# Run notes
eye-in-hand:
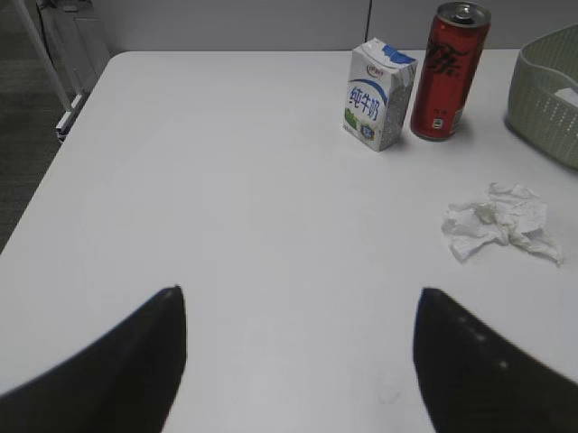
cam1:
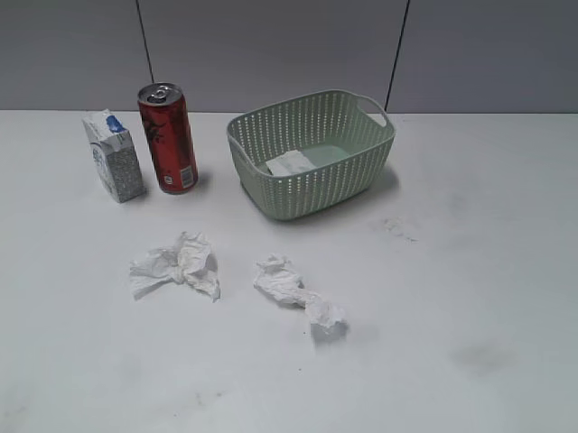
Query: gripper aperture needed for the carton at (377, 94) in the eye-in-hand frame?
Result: Roughly 7.1cm.
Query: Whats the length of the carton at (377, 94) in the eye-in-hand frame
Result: 11.3cm or so.
